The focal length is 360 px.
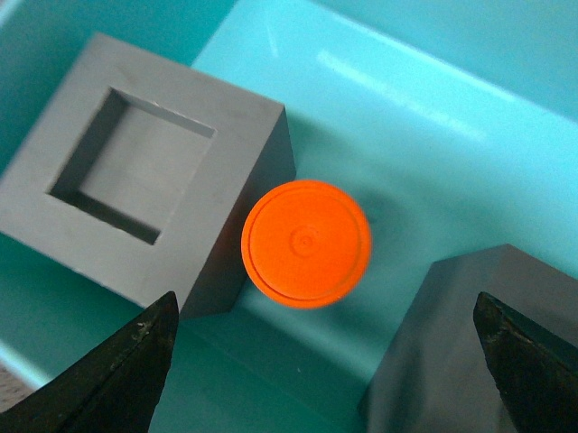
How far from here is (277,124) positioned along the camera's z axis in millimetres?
137

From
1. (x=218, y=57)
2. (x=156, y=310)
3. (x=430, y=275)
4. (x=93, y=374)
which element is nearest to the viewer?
(x=93, y=374)

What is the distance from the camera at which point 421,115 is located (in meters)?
0.212

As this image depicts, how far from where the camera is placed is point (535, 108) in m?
0.207

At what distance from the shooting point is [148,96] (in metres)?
0.141

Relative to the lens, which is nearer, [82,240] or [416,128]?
[82,240]

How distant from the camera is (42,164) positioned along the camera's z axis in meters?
0.137

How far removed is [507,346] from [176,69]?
0.477 ft

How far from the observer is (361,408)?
6.81 inches

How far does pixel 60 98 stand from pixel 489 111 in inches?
8.65

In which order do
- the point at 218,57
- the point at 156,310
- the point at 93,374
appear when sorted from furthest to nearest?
the point at 218,57 > the point at 156,310 > the point at 93,374

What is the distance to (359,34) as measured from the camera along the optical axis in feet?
0.740

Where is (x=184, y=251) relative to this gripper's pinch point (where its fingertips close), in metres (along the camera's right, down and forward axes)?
(-0.045, -0.012, 0.026)

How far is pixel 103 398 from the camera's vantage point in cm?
6.6

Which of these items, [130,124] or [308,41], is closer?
[130,124]

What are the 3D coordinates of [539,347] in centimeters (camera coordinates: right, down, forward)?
(5.4, 2.8, 7.7)

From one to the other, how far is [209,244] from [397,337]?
0.110 metres

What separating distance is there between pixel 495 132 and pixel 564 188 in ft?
0.157

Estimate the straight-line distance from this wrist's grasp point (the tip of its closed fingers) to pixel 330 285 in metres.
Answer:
0.021

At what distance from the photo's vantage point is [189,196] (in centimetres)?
13.1

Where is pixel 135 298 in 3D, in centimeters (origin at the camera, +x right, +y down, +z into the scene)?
(-5.4, 2.7, 12.5)

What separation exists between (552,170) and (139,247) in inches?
8.50

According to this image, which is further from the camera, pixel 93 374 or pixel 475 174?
pixel 475 174

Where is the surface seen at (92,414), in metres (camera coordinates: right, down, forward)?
(-0.035, 0.034, 0.063)

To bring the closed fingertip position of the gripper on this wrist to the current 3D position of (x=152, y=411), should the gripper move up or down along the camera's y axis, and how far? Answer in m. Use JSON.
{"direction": "down", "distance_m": 0.023}

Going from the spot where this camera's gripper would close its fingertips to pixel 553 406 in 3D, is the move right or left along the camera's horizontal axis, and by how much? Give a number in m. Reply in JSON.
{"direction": "right", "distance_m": 0.047}

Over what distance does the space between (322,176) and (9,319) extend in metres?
0.156
